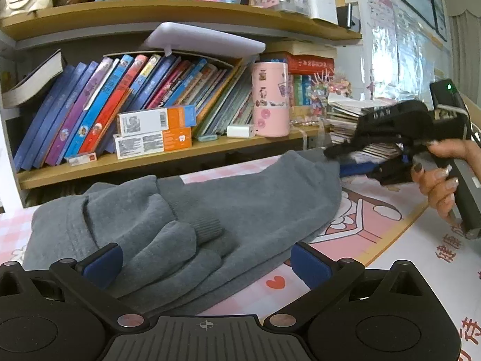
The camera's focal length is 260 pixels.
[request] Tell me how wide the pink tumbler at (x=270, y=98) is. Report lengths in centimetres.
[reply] 7.8 cm
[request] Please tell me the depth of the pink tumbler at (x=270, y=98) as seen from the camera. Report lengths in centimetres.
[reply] 50.6 cm
